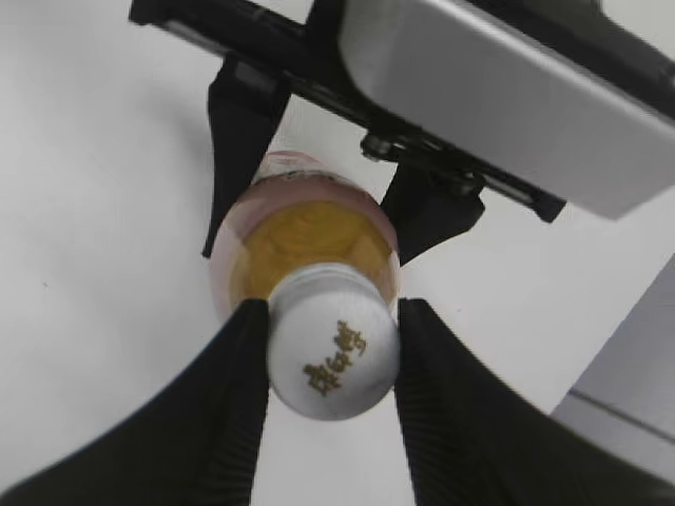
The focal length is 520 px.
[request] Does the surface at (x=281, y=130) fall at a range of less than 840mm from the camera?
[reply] yes
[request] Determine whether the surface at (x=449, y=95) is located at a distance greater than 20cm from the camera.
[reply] no
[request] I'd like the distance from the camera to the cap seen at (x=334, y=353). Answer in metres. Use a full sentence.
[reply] The estimated depth of the cap seen at (x=334, y=353) from the camera is 0.104m.
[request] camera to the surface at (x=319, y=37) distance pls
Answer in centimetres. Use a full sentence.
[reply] The range from the camera to the surface at (x=319, y=37) is 14.4cm.
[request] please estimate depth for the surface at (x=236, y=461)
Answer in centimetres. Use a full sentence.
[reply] In camera coordinates, the surface at (x=236, y=461) has a depth of 8.8cm.
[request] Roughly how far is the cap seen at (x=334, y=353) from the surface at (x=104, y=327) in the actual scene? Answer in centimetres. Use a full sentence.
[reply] The segment joining the cap seen at (x=334, y=353) and the surface at (x=104, y=327) has a length of 24.0cm.
